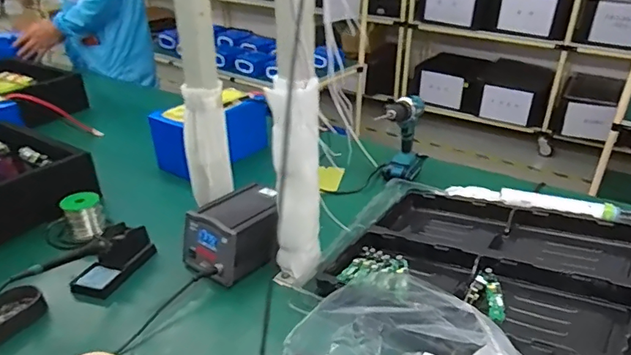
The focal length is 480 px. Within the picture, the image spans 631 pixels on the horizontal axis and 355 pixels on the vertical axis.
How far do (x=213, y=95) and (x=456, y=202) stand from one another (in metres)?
0.506

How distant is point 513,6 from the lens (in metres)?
2.471

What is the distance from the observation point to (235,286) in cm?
83.7

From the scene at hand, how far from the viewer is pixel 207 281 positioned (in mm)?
814

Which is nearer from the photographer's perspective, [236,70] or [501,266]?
[501,266]

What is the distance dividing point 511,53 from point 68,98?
218.3 centimetres

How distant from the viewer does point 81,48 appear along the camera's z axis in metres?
1.832

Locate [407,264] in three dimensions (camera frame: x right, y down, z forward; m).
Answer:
(0.162, 0.152, 0.815)

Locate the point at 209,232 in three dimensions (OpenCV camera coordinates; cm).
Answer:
(-18.2, 9.8, 85.6)

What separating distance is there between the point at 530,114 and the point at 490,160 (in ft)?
1.096

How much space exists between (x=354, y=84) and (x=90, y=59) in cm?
116.2

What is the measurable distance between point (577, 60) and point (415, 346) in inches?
95.10

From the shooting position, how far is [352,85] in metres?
2.424

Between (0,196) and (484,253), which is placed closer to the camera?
(484,253)

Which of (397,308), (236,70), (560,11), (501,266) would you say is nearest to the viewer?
(397,308)

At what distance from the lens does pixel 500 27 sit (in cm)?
255.6

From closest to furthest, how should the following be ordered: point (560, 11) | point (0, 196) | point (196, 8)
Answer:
point (196, 8)
point (0, 196)
point (560, 11)

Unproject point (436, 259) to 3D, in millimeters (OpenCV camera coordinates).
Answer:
(213, 144, 814)

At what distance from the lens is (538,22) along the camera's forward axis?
2.452 metres

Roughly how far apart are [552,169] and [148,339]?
2.448 meters

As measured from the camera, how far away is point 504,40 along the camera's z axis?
102.52 inches

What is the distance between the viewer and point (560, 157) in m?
2.581

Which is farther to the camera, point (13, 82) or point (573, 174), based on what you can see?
point (573, 174)
